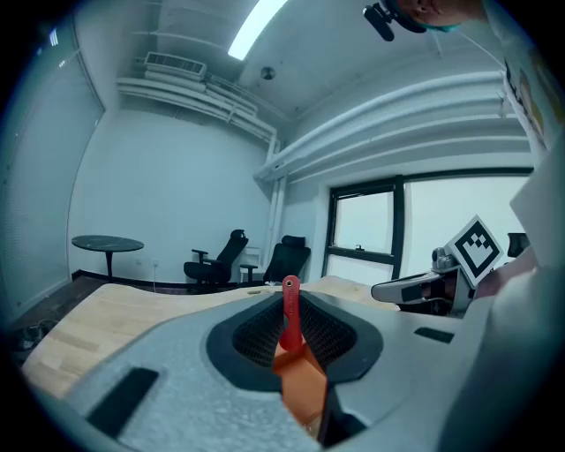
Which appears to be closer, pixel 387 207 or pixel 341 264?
pixel 387 207

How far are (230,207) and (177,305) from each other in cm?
184.0

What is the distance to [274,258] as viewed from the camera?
1712mm

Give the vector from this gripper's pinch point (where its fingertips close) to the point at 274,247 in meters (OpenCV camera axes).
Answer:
(-0.194, 0.279, 1.916)

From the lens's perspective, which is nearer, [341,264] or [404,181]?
[404,181]

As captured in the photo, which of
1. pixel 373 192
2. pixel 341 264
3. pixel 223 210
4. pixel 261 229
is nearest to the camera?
pixel 373 192

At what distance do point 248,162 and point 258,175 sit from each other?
0.307 metres

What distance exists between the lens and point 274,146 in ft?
7.051

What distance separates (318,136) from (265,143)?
1639 millimetres

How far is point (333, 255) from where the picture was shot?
1762mm

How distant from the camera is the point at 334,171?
1568mm

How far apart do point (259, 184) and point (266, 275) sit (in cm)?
157.7

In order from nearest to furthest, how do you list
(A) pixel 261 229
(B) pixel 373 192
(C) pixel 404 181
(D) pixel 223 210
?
(C) pixel 404 181 < (B) pixel 373 192 < (D) pixel 223 210 < (A) pixel 261 229

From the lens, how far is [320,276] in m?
1.725

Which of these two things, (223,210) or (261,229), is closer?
(223,210)

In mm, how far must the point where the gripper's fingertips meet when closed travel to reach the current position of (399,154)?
1536

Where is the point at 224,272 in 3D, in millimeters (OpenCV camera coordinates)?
(-803, 606, 1604)

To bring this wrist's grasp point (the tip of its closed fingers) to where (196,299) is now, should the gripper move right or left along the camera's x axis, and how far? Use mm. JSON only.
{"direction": "left", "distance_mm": 355}

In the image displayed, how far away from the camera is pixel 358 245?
4.981 ft

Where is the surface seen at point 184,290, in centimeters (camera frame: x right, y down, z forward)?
(-148.3, 93.1, 155.6)

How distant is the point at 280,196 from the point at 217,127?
1.648 metres

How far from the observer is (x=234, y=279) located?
2.046 metres

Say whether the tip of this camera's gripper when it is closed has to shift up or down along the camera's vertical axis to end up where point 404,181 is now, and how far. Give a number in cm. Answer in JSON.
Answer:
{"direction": "up", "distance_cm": 52.8}

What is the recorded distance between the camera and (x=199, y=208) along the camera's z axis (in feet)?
5.724

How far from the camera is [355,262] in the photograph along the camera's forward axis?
150.1 centimetres

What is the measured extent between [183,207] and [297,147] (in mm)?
1717

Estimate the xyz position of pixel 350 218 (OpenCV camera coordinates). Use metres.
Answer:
(0.843, -0.100, 1.671)
